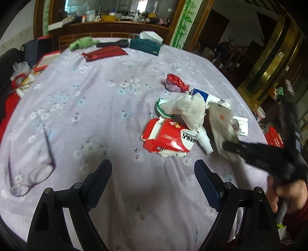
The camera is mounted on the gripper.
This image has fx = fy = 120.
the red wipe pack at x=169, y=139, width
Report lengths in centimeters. 8.7 centimeters
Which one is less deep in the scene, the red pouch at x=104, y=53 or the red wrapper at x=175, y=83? the red wrapper
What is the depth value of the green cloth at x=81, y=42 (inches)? 13.9 inches
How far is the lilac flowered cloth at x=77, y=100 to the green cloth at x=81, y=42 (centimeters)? 37.7 centimeters
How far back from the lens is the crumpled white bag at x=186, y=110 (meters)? 0.194 meters
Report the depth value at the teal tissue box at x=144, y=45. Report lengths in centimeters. 43.1 centimeters
